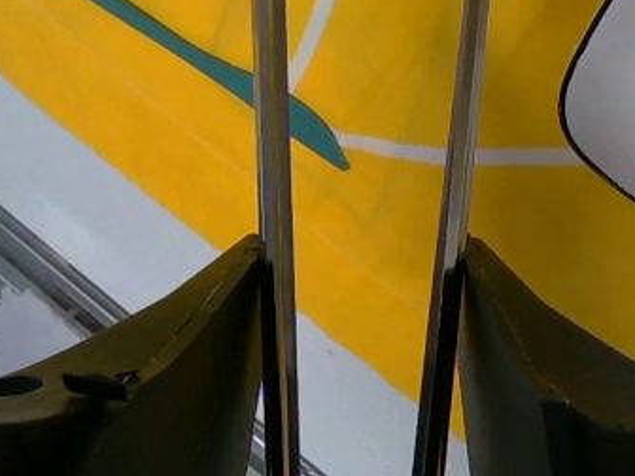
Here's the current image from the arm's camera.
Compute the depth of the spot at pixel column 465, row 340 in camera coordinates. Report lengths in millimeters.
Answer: 127 mm
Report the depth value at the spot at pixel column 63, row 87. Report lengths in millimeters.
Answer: 338 mm
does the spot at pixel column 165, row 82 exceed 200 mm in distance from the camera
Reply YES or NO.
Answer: YES
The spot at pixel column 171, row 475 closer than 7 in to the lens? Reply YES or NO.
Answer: YES
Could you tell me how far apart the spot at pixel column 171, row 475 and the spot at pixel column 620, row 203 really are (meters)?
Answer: 0.185 m
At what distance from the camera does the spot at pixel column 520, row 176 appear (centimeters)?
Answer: 24.1 cm
